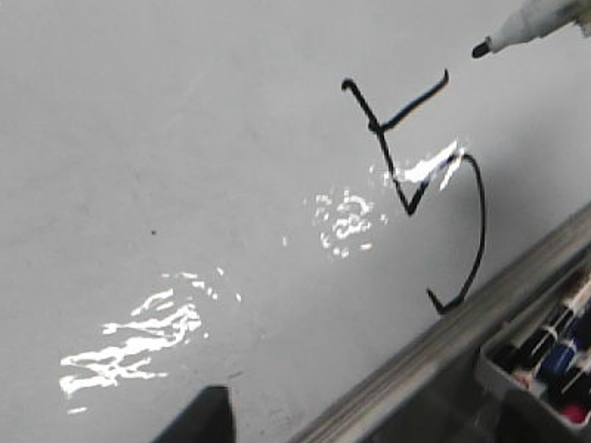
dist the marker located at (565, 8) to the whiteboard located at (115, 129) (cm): 16.8
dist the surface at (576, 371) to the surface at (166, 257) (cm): 34.0
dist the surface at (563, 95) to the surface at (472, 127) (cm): 7.9
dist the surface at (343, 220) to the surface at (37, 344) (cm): 13.0
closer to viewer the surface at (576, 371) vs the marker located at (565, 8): marker located at (565, 8)
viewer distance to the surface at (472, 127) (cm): 36.4
